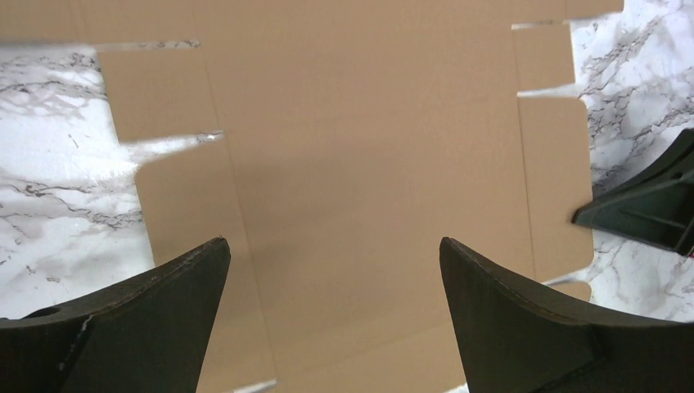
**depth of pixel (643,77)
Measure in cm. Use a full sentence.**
From the look of it, pixel (643,77) is 37.2cm from the camera.

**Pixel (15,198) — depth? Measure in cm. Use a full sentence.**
The z-distance from the camera to pixel (15,198) is 20.1cm.

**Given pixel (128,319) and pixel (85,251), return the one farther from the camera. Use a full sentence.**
In this photo, of pixel (128,319) and pixel (85,251), the more distant one is pixel (85,251).

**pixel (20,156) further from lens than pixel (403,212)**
No.

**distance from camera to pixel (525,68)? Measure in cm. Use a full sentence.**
Pixel (525,68) has a depth from the camera of 31.6cm.

